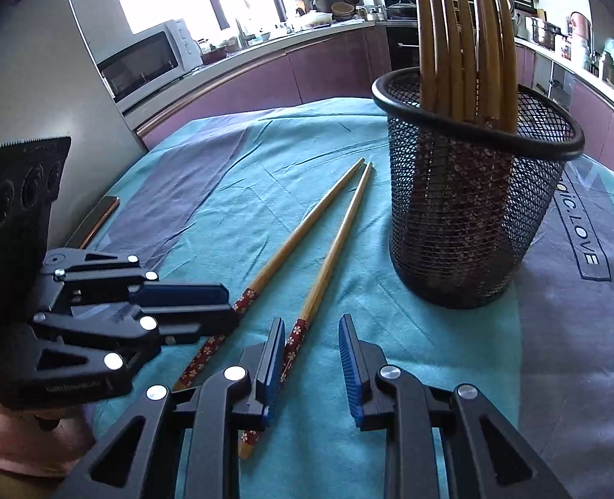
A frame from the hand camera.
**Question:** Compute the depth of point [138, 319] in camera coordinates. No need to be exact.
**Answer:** It's roughly 10 cm from the lens.

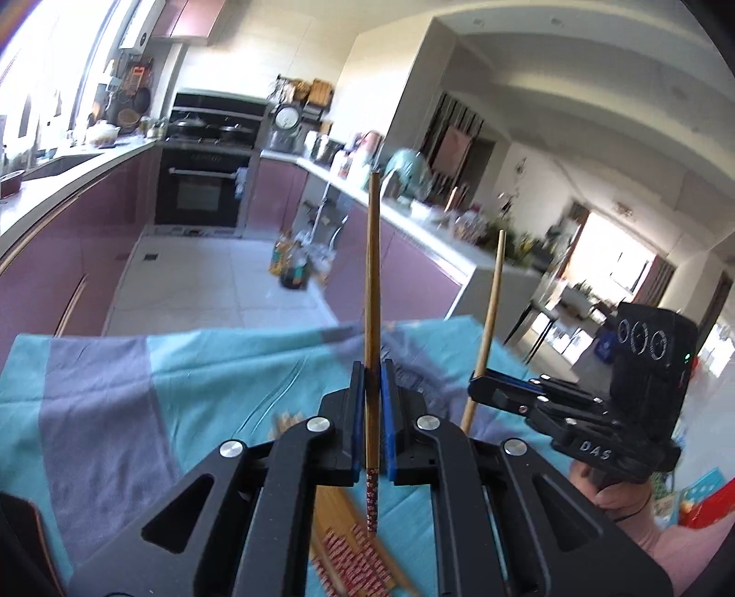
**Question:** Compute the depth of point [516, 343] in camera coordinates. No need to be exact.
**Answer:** It's roughly 307 cm from the lens.

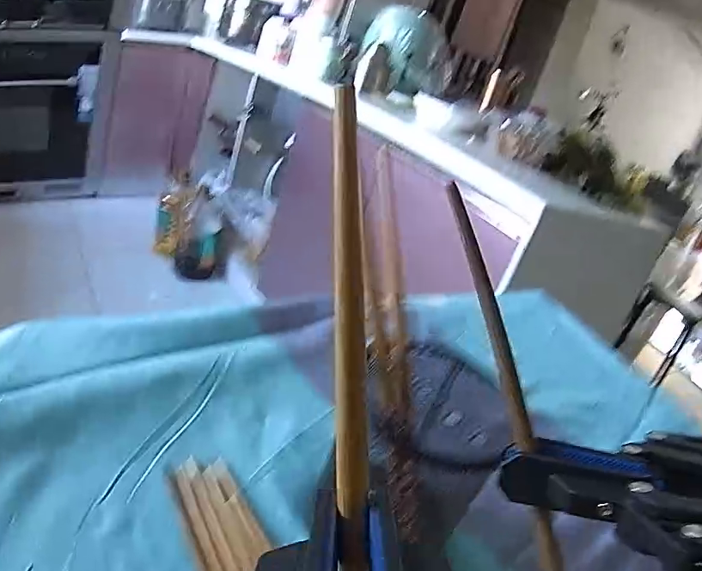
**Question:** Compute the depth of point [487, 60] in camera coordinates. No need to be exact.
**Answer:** It's roughly 368 cm from the lens.

